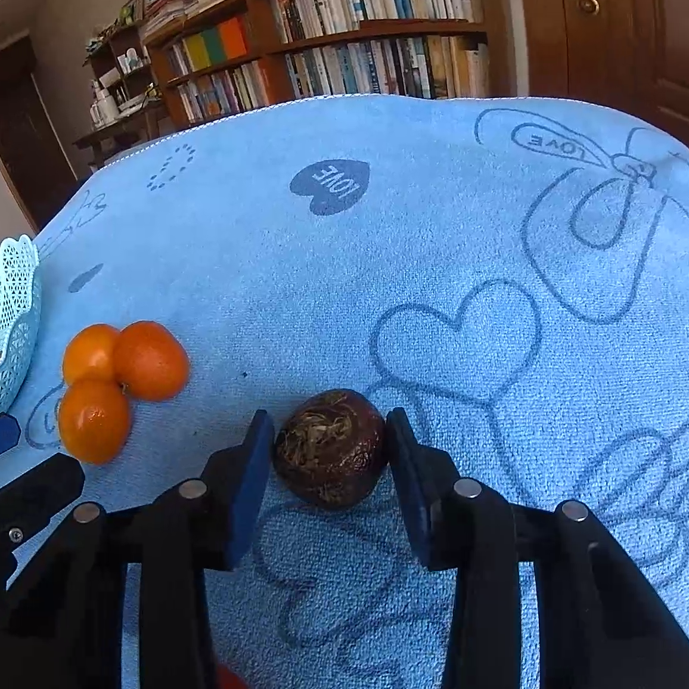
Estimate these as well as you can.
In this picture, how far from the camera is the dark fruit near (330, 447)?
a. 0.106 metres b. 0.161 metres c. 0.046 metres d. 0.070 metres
a
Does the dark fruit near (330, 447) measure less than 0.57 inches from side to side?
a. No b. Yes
a
